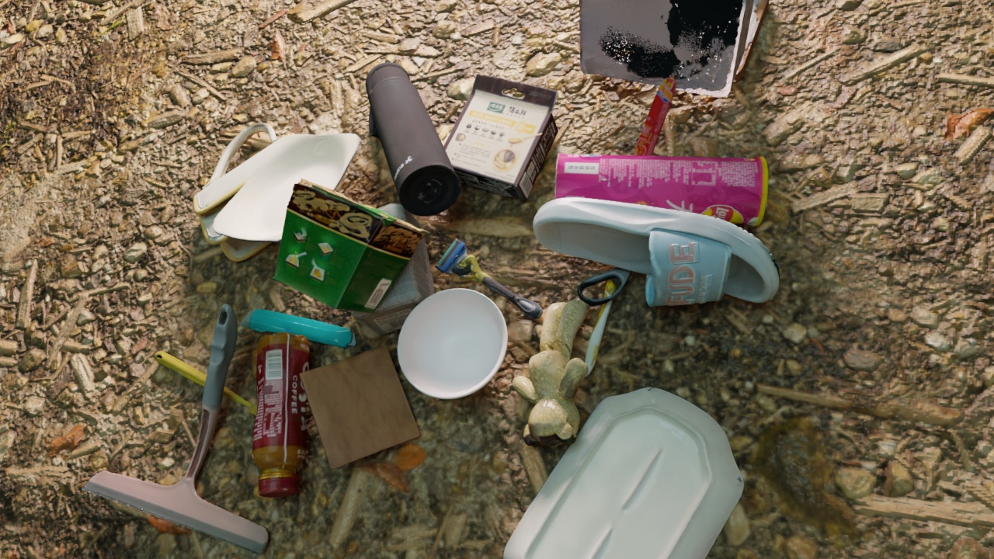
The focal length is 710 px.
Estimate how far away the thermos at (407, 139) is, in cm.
85.2
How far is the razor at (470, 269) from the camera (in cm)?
79.8
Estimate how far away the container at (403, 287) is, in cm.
80.2
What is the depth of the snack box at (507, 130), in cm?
85.0
